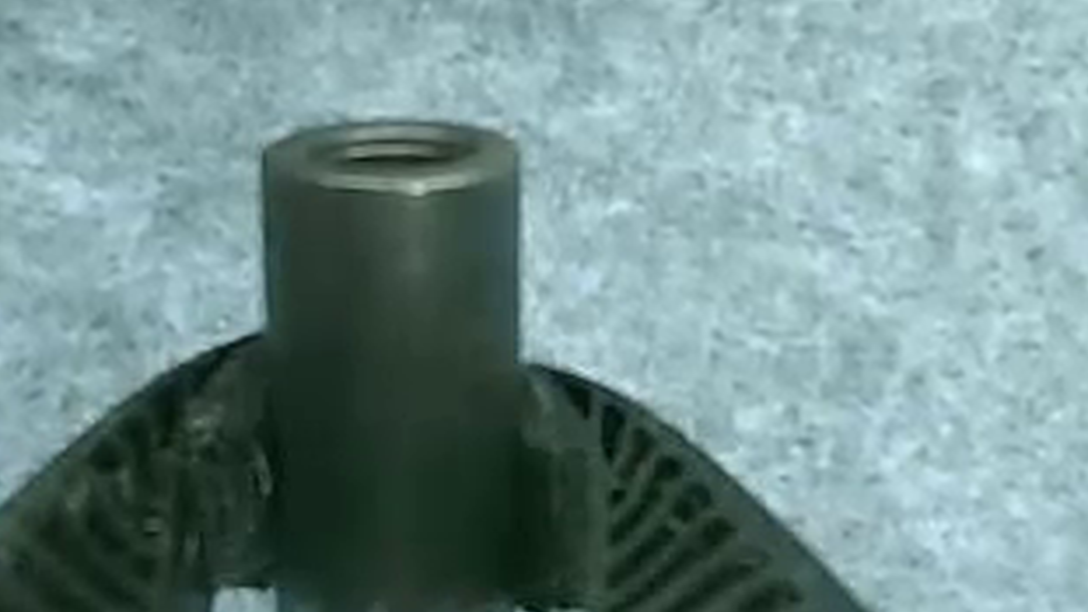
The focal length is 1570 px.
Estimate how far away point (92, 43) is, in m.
0.165
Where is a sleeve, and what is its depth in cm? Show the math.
Pixel: (393, 365)
Endpoints: (267, 390), (526, 385)
Apparent size = √((526 − 267)² + (390 − 385)²) = 259 px
True size ≈ 1.8 cm
Depth = focal length × true size / apparent size = 1570 × 1.8 / 259 = 10.9 cm
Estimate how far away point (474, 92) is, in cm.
16.3
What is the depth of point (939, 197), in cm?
16.1
